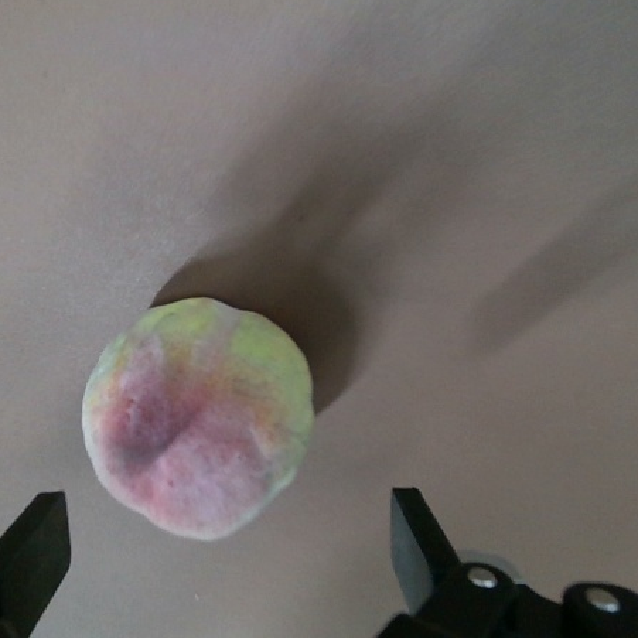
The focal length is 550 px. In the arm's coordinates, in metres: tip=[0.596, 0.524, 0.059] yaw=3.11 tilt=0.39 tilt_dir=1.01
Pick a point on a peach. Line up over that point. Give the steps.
Peach: at (198, 420)
Spot straight below the gripper: (230, 500)
Offset right in the picture ≈ -0.010 m
Offset up in the picture ≈ 0.026 m
Picture right, in the arm's axes = (cos(yaw), sin(yaw)) = (cos(3.11), sin(3.11)) = (-1.000, 0.032)
Picture up, in the arm's axes = (-sin(yaw), cos(yaw)) = (-0.032, -1.000)
Move = offset right × picture right + offset up × picture up = -0.010 × (-1.000, 0.032) + 0.026 × (-0.032, -1.000) = (0.009, -0.026) m
Target = tip + move = (0.596, 0.524) + (0.009, -0.026) = (0.605, 0.498) m
Distance to move = √(0.009² + (-0.026)²) = 0.028 m
Lined up to begin with (within 0.02 m)? 0.028 ≥ 0.02, so no
